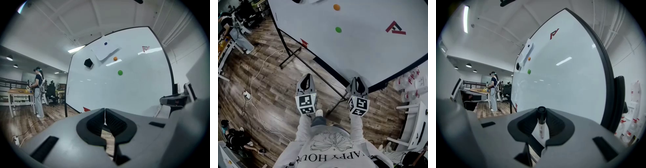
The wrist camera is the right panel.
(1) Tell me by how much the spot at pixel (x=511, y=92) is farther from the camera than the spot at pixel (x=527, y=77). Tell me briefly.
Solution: About 656 millimetres.
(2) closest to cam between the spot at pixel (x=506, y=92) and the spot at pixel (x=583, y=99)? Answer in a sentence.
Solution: The spot at pixel (x=583, y=99) is nearer the lens.
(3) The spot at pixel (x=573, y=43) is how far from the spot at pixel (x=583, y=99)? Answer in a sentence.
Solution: That's roughly 163 millimetres.
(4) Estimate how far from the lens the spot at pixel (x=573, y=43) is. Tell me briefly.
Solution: Roughly 112 millimetres.
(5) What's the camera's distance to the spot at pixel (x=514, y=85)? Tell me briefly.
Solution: 702 millimetres.
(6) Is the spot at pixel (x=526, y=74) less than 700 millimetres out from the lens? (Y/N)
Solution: Y
